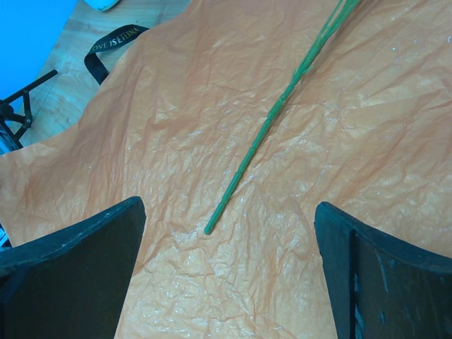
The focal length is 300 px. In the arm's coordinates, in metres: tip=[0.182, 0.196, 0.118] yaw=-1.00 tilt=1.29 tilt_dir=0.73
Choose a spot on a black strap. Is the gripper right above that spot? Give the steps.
Black strap: pixel (126, 33)
Spot straight below the gripper: (300, 233)
Error right in the picture ≈ -0.248 m
Error up in the picture ≈ 0.321 m
Picture right, in the arm's axes = (cos(yaw), sin(yaw)) = (cos(-1.00), sin(-1.00)) = (0.540, -0.841)
Picture up, in the arm's axes = (-sin(yaw), cos(yaw)) = (0.841, 0.540)
Move = error right · picture right + error up · picture up = -0.248 · (0.540, -0.841) + 0.321 · (0.841, 0.540) = (0.136, 0.382) m
New position = tip + move = (0.182, 0.196) + (0.136, 0.382) = (0.318, 0.578) m
Length of the move = √(0.136² + 0.382²) = 0.405 m
Lined up (within 0.02 m)? 0.405 ≥ 0.02, so no
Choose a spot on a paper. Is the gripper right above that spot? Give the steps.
Paper: pixel (405, 140)
Spot straight below the gripper: (300, 233)
Error right in the picture ≈ 0.082 m
Error up in the picture ≈ 0.058 m
Picture right, in the arm's axes = (cos(yaw), sin(yaw)) = (cos(-1.00), sin(-1.00)) = (0.540, -0.841)
Picture up, in the arm's axes = (-sin(yaw), cos(yaw)) = (0.841, 0.540)
Move = error right · picture right + error up · picture up = 0.082 · (0.540, -0.841) + 0.058 · (0.841, 0.540) = (0.093, -0.038) m
New position = tip + move = (0.182, 0.196) + (0.093, -0.038) = (0.275, 0.158) m
Length of the move = √(0.093² + (-0.038)²) = 0.100 m
Lined up (within 0.02 m)? 0.100 ≥ 0.02, so no
